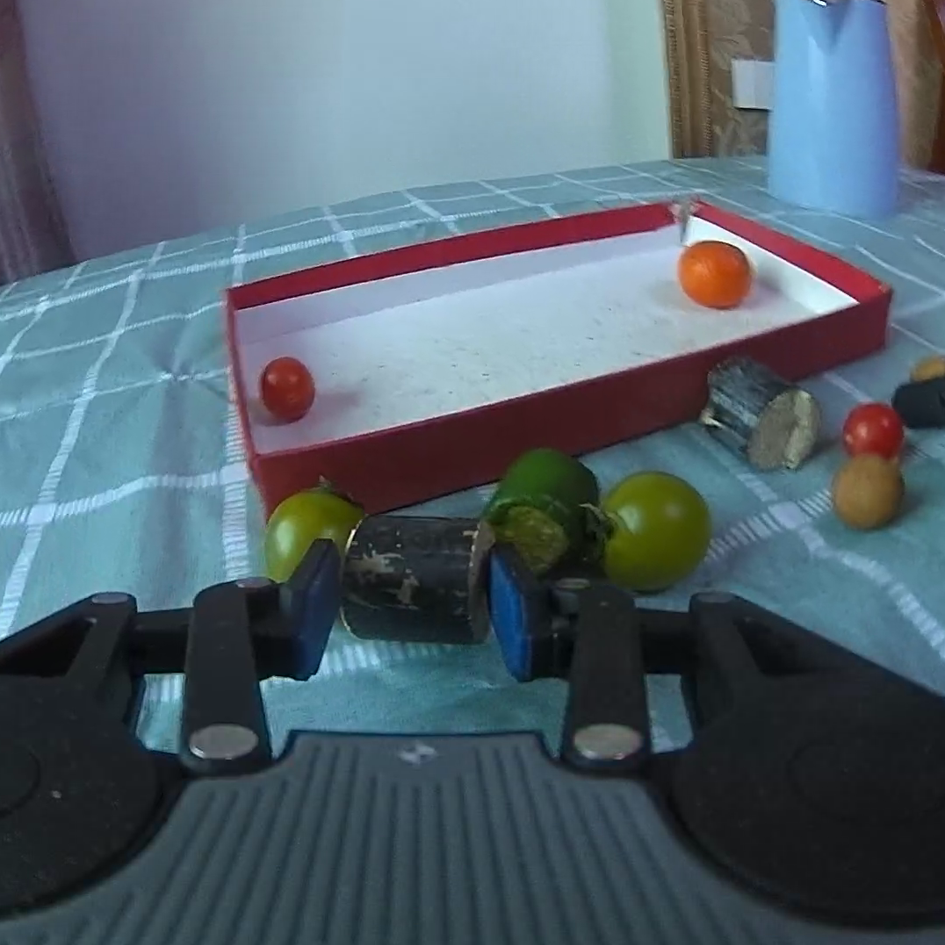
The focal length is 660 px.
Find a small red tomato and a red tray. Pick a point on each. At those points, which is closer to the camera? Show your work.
Small red tomato: pixel (285, 384), depth ≈ 27.3 cm
Red tray: pixel (451, 357), depth ≈ 31.9 cm
Compare the depths: 27.3 < 31.9
Closer to the camera: small red tomato
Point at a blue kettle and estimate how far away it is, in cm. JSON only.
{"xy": [832, 130], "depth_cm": 49.4}
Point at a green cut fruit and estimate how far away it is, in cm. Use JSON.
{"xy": [544, 499], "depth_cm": 17.5}
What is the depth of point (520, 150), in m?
1.150
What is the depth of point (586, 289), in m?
0.378
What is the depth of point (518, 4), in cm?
101.8
